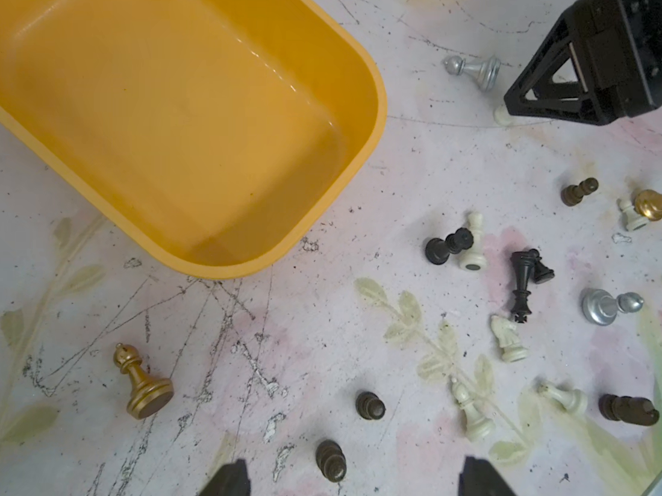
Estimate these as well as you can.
- pixel (49, 479) depth (from camera): 23.0 centimeters
- Distance (pixel (419, 213), pixel (349, 328)): 9.5 centimeters
- pixel (449, 47) camera range: 33.6 centimeters
